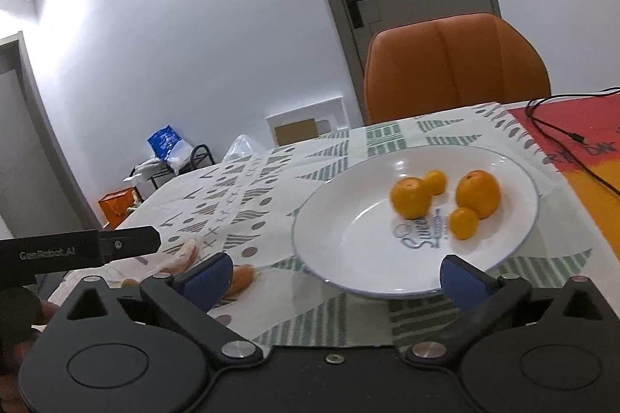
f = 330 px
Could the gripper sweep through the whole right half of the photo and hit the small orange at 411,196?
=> Yes.
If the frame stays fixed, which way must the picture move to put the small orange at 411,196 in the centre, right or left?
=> Left.
